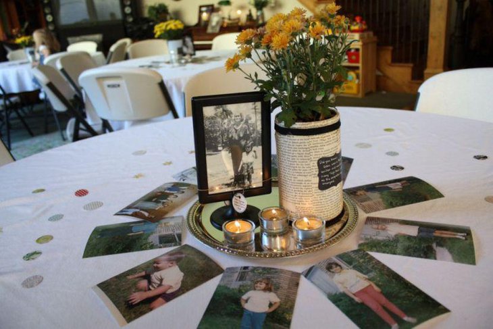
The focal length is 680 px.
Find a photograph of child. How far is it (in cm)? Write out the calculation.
Location: (418, 240)
Opposite edges: (361, 232), (473, 246)
Size in pixels = sqrt((473 - 361)**2 + (246 - 232)**2) = 113 px
Actual size ~ 16.1 cm
Distance from the camera = focal length * actual size / size in pixels = 680 * 16.1 / 113 = 96.9 cm
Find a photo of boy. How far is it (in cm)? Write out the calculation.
Location: (156, 282)
Opposite edges: (105, 304), (211, 259)
Size in pixels = sqrt((211 - 105)**2 + (304 - 259)**2) = 115 px
Actual size ~ 15.7 cm
Distance from the camera = focal length * actual size / size in pixels = 680 * 15.7 / 115 = 92.8 cm
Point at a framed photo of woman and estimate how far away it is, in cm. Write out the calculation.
Location: (232, 146)
Opposite edges: (229, 198), (232, 94)
Size in pixels = sqrt((232 - 229)**2 + (198 - 94)**2) = 104 px
Actual size ~ 15.9 cm
Distance from the camera = focal length * actual size / size in pixels = 680 * 15.9 / 104 = 104.0 cm
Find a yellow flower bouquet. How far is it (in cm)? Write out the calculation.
Location: (298, 61)
Opposite edges: (291, 125), (300, 9)
Size in pixels = sqrt((300 - 291)**2 + (125 - 9)**2) = 116 px
Actual size ~ 16.3 cm
Distance from the camera = focal length * actual size / size in pixels = 680 * 16.3 / 116 = 95.6 cm
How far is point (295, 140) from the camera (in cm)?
97.4
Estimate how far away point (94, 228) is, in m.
1.083
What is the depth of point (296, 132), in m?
0.969
